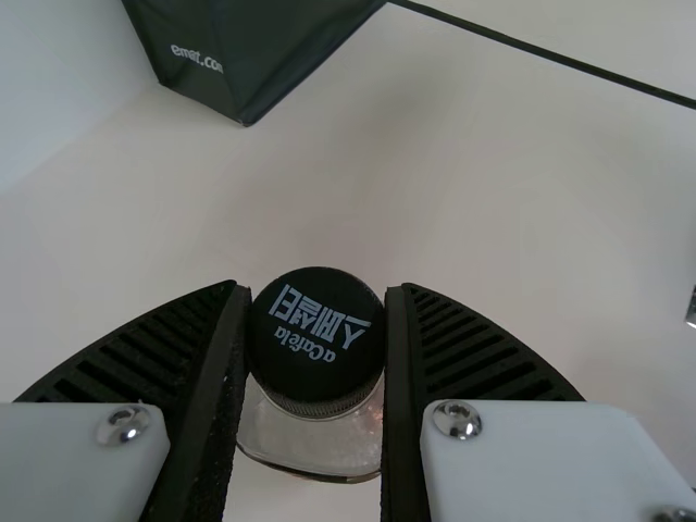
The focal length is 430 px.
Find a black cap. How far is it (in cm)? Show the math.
Position in the image: (315, 347)
Edge pixels: (315, 268), (315, 417)
Size in the image = 417 - 268 = 149 px
Physical size ≈ 4.1 cm
Distance = focal length * physical size / size in the image = 430 * 4.1 / 149 = 11.8 cm
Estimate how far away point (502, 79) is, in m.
0.470
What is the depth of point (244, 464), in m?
0.279
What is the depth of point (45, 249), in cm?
36.4
